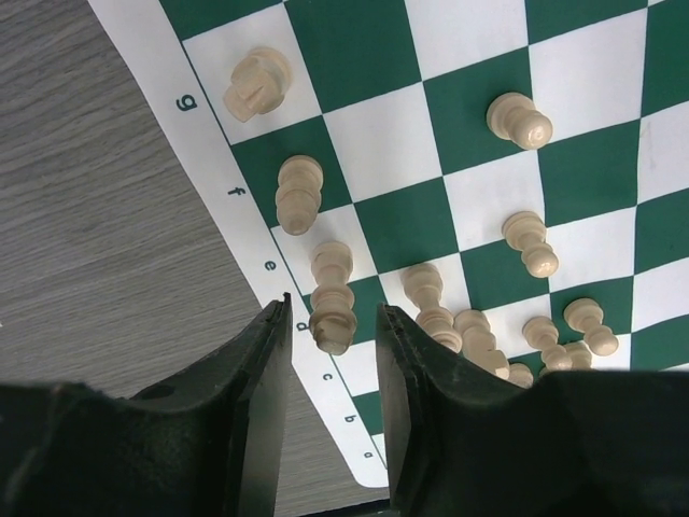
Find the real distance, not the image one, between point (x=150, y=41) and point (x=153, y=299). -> Looks like 110 mm.
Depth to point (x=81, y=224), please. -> 174 mm, roughly.
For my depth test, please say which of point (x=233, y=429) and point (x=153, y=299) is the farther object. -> That would be point (x=153, y=299).
